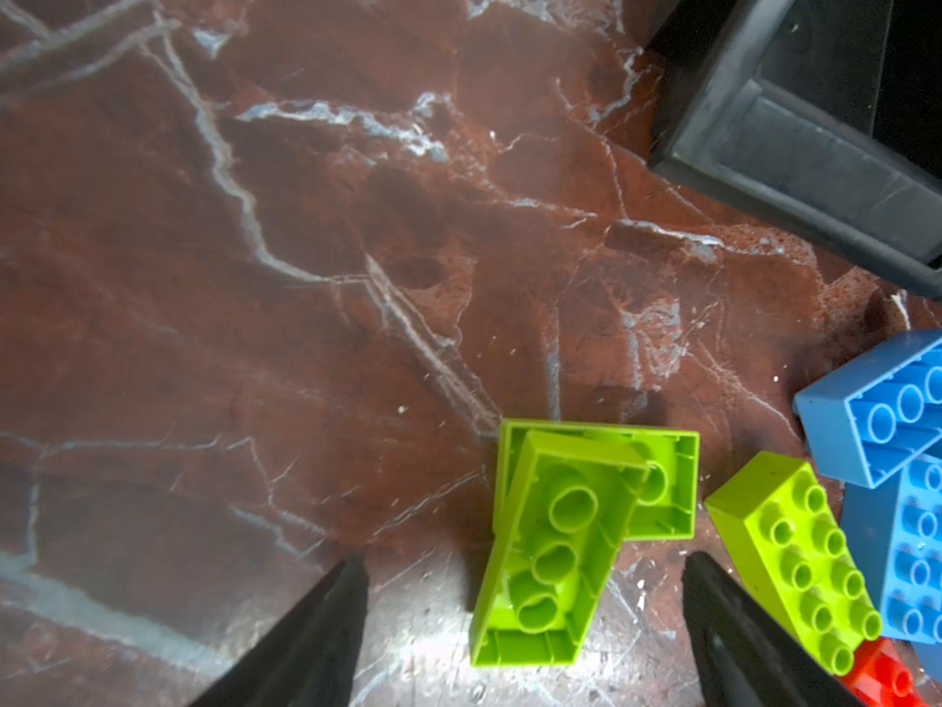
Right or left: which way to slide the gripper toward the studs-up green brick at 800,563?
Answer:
Right
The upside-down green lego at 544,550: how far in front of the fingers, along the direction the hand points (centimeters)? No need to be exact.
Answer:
Around 1cm
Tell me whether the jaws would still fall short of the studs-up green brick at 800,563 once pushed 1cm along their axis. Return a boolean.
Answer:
True
